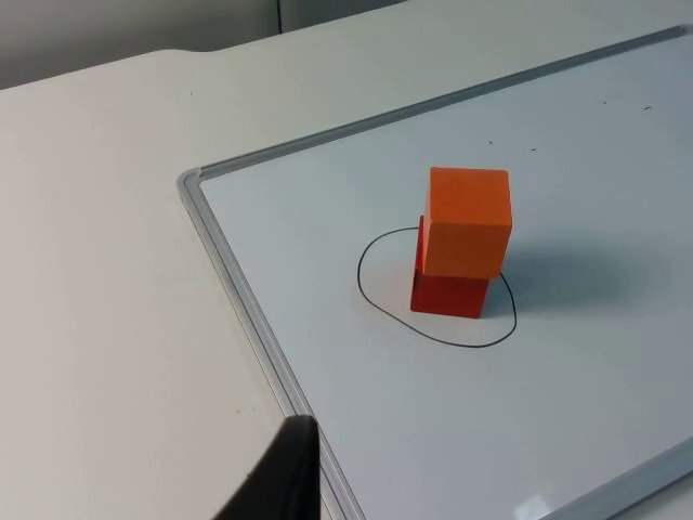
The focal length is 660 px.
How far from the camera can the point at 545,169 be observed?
581 millimetres

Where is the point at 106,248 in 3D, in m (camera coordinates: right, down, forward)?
(-0.194, -0.018, 0.531)

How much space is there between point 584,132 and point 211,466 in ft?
1.444

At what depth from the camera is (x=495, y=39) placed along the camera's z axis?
0.739 m

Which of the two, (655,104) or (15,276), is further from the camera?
(655,104)

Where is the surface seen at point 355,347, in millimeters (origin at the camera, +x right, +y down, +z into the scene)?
(4, 52, 458)

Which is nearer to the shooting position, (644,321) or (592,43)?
(644,321)

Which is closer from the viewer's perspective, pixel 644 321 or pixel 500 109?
pixel 644 321

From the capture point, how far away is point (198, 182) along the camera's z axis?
22.52 inches

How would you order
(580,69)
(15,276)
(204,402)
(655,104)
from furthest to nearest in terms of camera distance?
1. (580,69)
2. (655,104)
3. (15,276)
4. (204,402)

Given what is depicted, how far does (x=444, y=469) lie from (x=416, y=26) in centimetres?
53.6

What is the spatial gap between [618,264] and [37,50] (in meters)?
0.629

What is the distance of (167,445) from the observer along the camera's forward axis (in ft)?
1.370

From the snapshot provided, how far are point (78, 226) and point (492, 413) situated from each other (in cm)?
35.9

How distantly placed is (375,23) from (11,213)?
1.452ft

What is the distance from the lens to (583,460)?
403mm

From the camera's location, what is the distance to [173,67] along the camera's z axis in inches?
27.86

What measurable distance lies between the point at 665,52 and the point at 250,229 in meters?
0.488

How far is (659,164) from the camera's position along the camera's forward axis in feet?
1.919

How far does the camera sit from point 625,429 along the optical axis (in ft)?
1.366

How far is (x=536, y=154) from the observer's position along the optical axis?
59.5 centimetres

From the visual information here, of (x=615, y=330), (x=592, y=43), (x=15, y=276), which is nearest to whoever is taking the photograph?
(x=615, y=330)

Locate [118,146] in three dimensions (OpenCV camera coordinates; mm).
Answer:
(-214, -116, 619)
